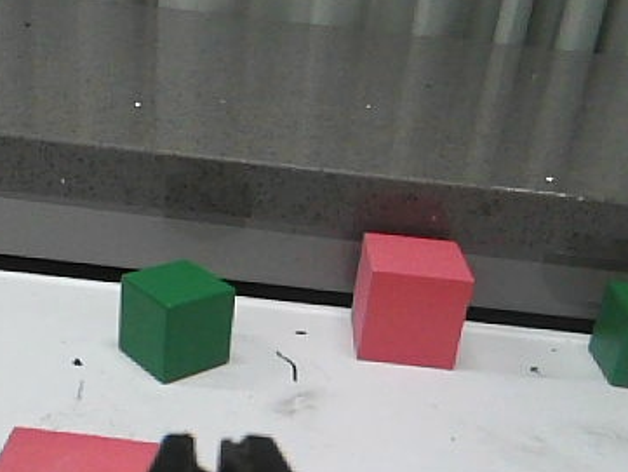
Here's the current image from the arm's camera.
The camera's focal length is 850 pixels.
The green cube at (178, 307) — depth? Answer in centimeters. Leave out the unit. 46.4
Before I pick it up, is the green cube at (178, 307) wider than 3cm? Yes
